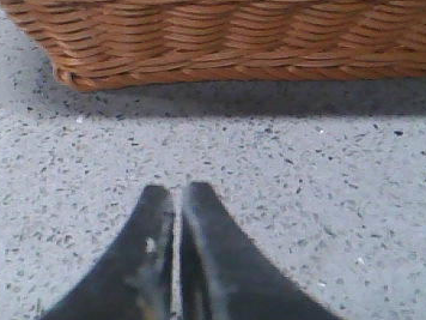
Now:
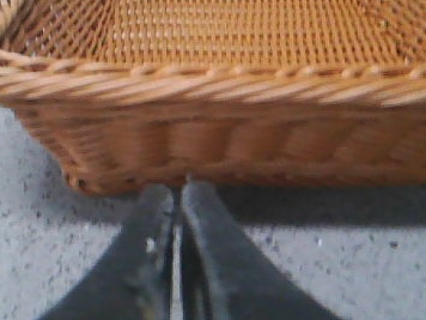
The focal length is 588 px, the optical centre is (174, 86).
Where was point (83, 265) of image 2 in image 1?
[76, 158]
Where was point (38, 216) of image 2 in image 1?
[29, 110]
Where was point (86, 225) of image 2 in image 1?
[79, 119]
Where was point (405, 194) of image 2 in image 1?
[411, 86]
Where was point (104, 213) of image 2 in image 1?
[98, 107]
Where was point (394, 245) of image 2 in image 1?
[399, 133]
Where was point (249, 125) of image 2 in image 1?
[250, 9]
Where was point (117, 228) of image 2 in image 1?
[112, 122]
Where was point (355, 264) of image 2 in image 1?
[359, 151]
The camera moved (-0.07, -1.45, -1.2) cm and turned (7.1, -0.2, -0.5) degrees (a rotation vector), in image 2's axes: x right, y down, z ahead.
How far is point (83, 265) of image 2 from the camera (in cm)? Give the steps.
Same point in image 1: (76, 158)
Lens distortion: small
Corrected for the turn = (76, 158) rotated by (-7.1, 0.2, 0.5) degrees = (75, 233)
Parallax in y = 233 - 265 = -32 px
Pixels from centre = 233 - 86 = 147 px
Depth = (focal length * move down - pixels from centre * move ahead) / parallax = (588 * (-1.45) - 147 * (-1.2)) / (-32) = (-852.6 - (-176.4)) / (-32) = -676.2 / (-32) = 21.1 cm
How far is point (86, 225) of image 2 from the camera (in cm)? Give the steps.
Same point in image 1: (79, 119)
Lens distortion: small
Corrected for the turn = (79, 119) rotated by (-7.1, 0.2, 0.5) degrees = (79, 192)
Parallax in y = 192 - 225 = -33 px
Pixels from centre = 192 - 86 = 106 px
Depth = (focal length * move down - pixels from centre * move ahead) / parallax = (588 * (-1.45) - 106 * (-1.2)) / (-33) = (-852.6 - (-127.2)) / (-33) = -725.4 / (-33) = 22.0 cm
